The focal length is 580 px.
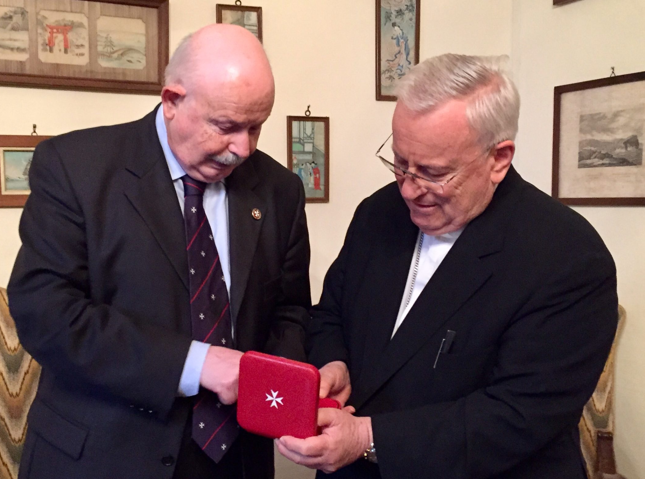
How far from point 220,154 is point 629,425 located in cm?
213

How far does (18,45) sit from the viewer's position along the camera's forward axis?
6.96ft

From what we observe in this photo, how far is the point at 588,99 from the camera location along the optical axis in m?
2.57

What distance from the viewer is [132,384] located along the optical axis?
1.23 m

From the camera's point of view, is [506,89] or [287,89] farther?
[287,89]

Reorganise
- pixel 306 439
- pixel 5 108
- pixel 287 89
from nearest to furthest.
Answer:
pixel 306 439 → pixel 5 108 → pixel 287 89

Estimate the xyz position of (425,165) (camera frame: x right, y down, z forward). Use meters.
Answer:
(0.23, -0.17, 1.31)

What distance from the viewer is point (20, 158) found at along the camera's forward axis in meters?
2.15

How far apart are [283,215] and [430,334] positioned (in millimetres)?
522

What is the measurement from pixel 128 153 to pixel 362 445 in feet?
2.86

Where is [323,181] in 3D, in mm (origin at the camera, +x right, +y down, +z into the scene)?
(2, -262, 2640)

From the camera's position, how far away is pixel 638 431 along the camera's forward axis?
2.45m

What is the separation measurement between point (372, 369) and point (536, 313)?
15.8 inches

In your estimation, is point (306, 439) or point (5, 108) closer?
point (306, 439)

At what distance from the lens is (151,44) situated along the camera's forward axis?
2307mm

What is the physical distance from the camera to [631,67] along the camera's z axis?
241cm

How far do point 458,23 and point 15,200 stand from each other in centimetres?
215

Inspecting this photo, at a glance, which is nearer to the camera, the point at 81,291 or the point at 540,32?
the point at 81,291

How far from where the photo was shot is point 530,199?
1.40 metres

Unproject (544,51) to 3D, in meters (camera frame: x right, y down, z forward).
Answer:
(1.04, -0.88, 2.78)

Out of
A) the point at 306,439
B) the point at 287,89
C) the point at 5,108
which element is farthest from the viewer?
the point at 287,89

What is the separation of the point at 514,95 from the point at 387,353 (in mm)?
661

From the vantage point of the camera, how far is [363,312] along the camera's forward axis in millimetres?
1499
